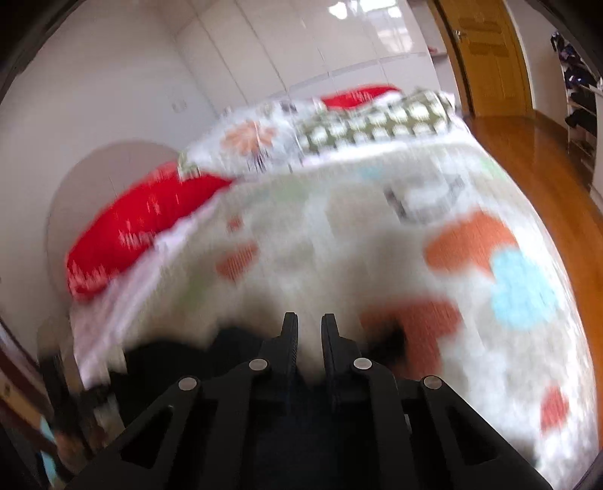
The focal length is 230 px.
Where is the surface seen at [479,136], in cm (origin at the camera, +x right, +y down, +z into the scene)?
(141.9, -99.0, 131.4)

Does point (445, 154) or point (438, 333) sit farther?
point (445, 154)

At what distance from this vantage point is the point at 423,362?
157 millimetres

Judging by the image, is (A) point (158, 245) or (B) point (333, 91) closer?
(A) point (158, 245)

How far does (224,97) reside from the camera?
1.80 m

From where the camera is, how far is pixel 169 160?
1.61 meters

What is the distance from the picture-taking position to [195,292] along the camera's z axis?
15.05 inches

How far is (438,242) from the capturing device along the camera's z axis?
22.5cm

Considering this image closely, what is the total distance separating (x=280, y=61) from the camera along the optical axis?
147.5 centimetres

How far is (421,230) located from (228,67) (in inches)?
90.90

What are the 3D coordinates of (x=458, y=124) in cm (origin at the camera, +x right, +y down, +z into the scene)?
(47.2, -41.1, 51.9)

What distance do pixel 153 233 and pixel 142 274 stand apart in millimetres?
173

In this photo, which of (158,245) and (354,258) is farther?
(158,245)

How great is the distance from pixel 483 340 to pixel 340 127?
0.54 m

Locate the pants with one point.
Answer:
(181, 362)

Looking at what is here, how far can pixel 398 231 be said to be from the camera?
268mm

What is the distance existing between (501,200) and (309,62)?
6.614ft

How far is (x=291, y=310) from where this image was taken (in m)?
0.26
